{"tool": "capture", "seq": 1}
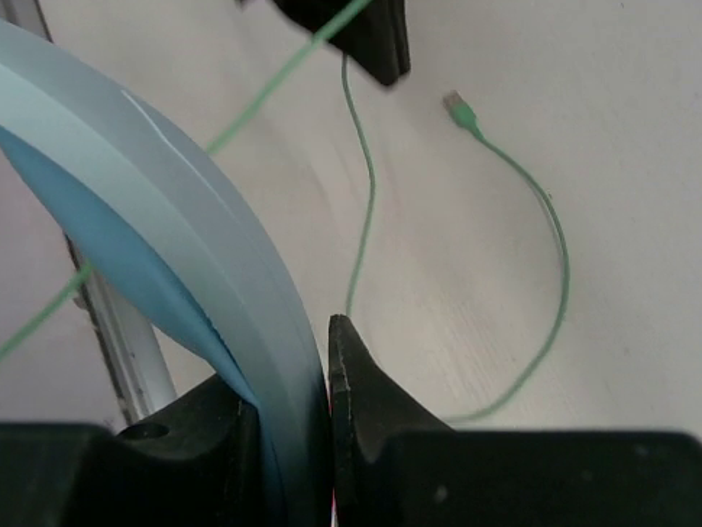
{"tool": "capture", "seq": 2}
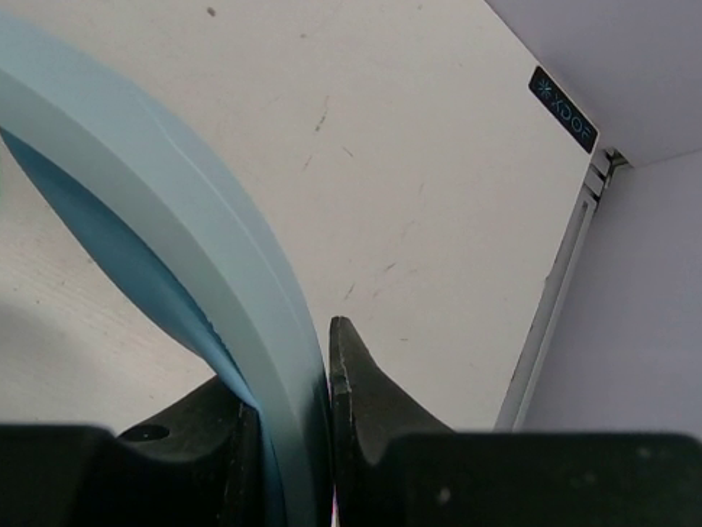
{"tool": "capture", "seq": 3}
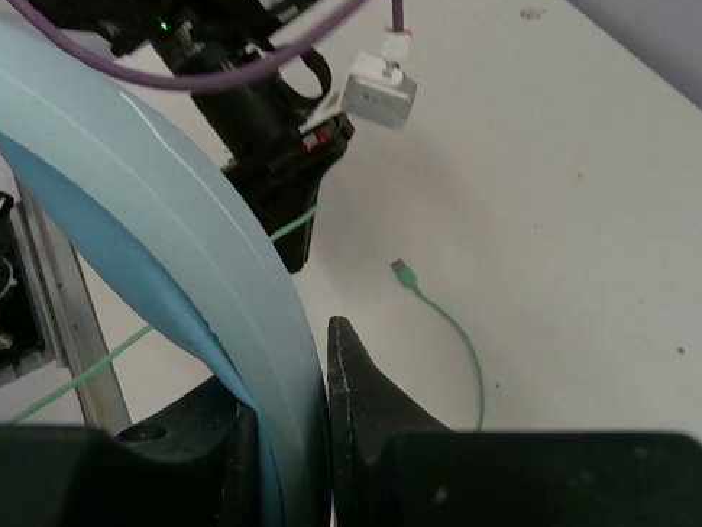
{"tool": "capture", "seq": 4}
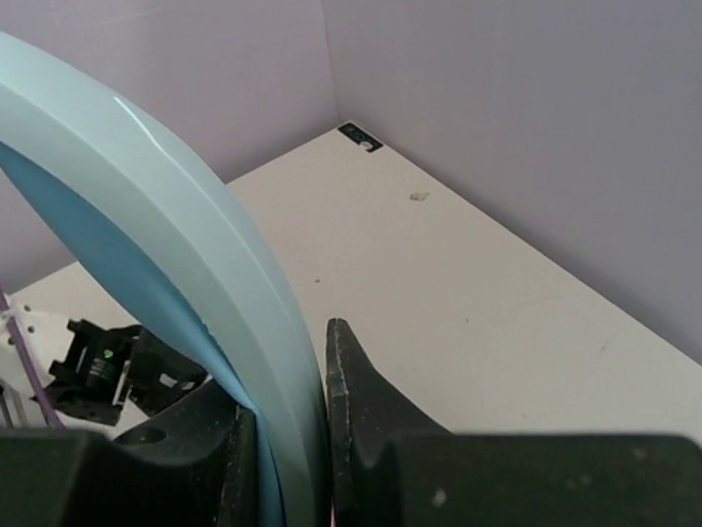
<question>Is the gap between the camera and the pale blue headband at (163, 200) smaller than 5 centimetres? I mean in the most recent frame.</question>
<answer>No</answer>
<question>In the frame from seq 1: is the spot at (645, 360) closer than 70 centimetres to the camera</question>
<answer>Yes</answer>
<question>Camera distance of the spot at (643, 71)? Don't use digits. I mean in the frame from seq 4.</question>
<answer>Fifty-nine centimetres</answer>
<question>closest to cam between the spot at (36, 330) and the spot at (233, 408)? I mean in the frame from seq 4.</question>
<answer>The spot at (233, 408)</answer>
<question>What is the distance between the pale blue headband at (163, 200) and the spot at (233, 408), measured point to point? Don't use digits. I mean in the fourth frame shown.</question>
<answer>Three centimetres</answer>
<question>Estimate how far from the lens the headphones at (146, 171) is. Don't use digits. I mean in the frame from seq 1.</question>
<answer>Eight centimetres</answer>
